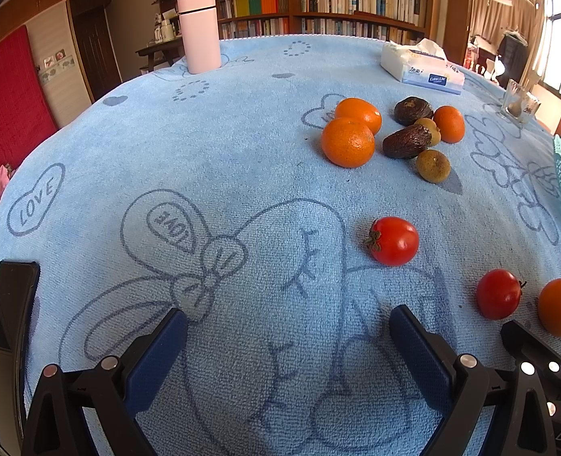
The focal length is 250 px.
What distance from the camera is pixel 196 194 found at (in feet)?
0.54

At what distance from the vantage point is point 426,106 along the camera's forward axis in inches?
7.74

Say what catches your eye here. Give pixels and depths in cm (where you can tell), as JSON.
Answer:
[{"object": "tomatoes", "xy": [394, 240], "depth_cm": 11.3}, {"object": "pink flask", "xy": [199, 32]}]

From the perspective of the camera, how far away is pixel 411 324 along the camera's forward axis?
85 millimetres

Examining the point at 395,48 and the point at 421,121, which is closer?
the point at 421,121

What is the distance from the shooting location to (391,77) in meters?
0.31

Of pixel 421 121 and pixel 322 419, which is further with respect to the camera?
pixel 421 121

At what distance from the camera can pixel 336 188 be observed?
0.16 m

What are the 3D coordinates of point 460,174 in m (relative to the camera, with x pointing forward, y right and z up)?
(0.170, 0.155, 0.049)

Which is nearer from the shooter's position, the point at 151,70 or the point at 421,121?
the point at 421,121

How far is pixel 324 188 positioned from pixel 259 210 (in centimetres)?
4.6

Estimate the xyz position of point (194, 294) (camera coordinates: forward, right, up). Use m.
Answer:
(0.116, -0.043, -0.033)

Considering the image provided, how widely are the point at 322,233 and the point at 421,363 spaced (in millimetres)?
86

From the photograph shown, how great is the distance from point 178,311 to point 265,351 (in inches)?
1.66

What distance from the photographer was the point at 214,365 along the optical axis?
0.307 ft

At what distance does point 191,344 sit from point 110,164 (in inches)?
7.01

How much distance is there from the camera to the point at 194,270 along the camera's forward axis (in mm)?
125

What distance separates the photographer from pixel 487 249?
123mm
